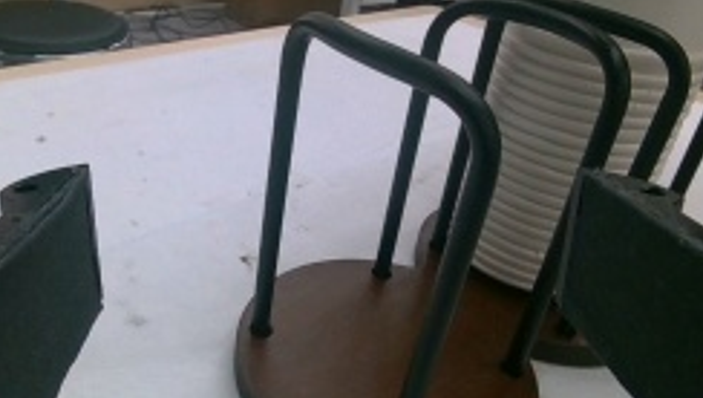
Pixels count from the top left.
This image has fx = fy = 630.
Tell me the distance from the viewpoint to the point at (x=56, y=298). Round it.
Depth: 8 cm.
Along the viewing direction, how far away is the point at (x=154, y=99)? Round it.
The point at (x=154, y=99) sits about 41 cm away.
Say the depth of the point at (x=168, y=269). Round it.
Its depth is about 26 cm.
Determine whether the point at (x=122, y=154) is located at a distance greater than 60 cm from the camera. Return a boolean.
false
